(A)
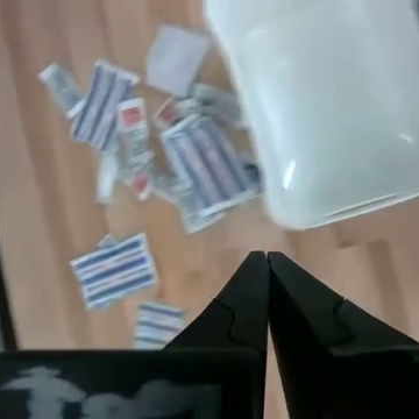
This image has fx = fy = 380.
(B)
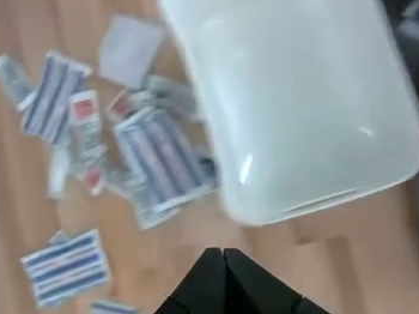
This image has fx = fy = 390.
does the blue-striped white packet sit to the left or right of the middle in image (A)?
Left.
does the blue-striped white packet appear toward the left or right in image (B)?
Left.
